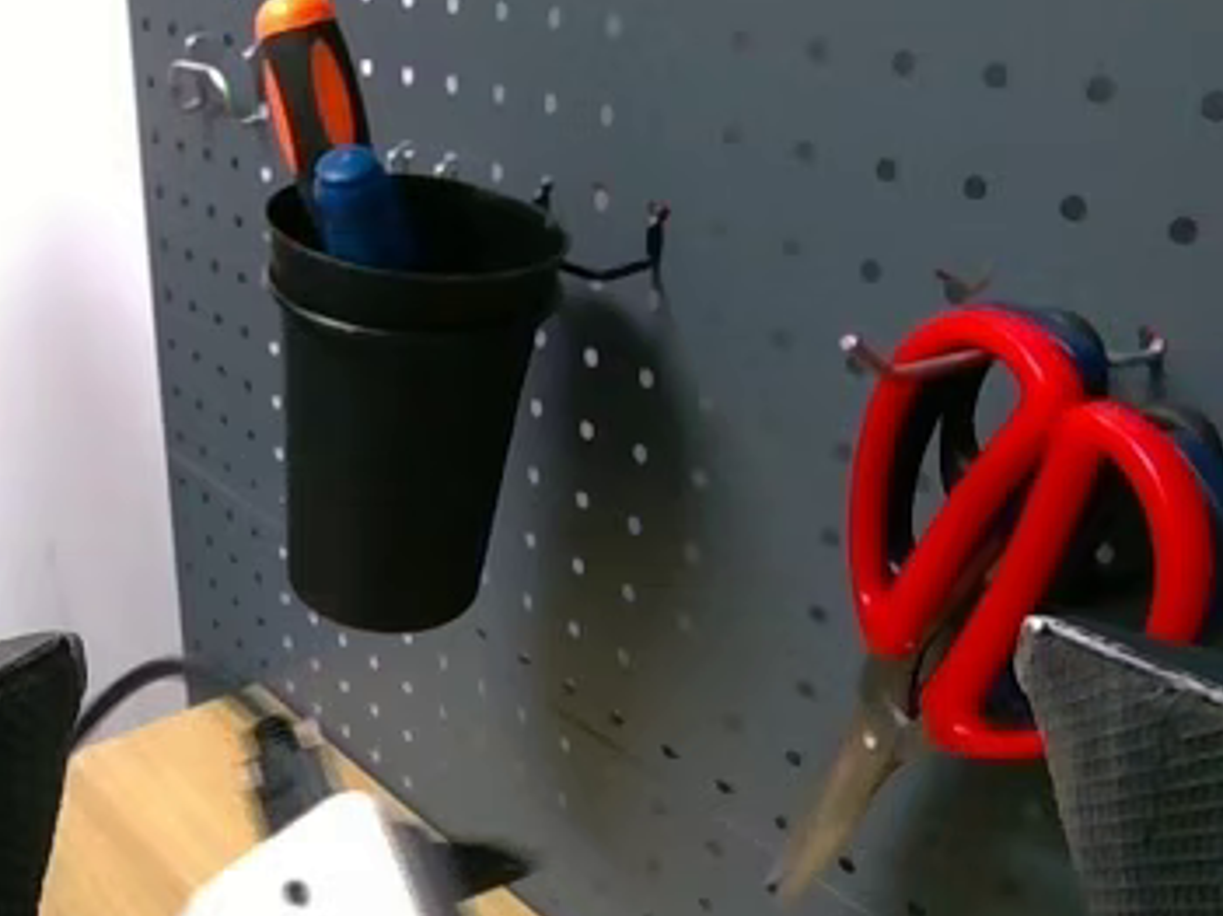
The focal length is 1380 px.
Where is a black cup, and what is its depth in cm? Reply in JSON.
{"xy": [403, 361], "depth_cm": 36.0}
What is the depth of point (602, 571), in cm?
46.5
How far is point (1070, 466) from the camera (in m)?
0.269
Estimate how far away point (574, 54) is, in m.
0.398
